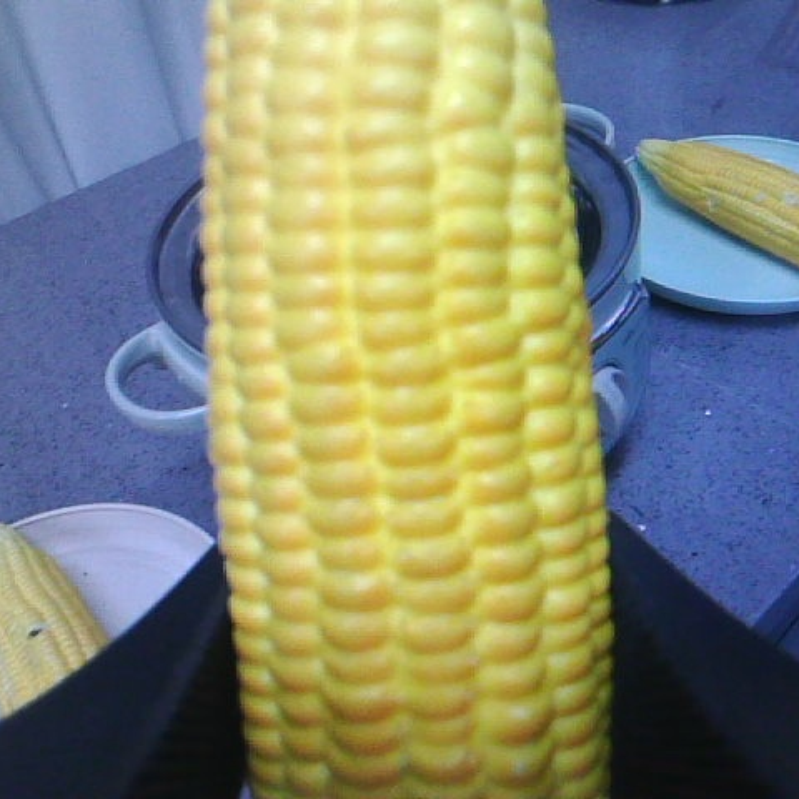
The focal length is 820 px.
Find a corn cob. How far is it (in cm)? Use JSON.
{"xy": [408, 383], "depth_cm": 8.7}
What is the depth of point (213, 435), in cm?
9.8
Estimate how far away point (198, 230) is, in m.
0.42
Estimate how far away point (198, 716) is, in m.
0.07
